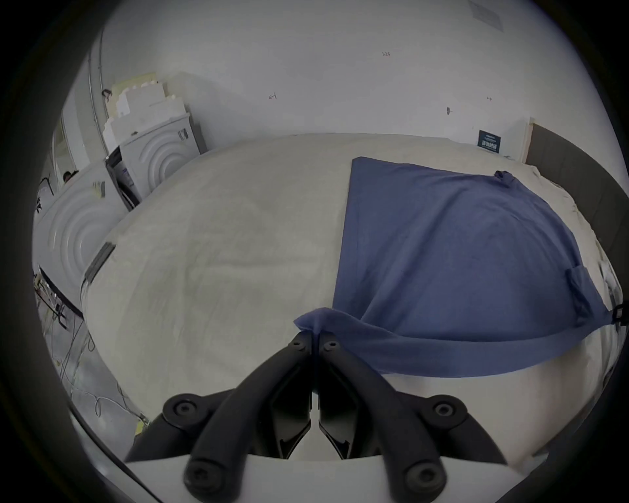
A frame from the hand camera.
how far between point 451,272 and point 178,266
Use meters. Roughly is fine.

0.39 m

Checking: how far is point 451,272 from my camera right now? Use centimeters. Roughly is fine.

18 cm

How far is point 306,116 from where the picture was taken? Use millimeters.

873 mm

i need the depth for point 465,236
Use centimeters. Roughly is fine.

21 cm

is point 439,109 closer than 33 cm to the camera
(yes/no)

no

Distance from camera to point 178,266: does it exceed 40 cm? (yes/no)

no

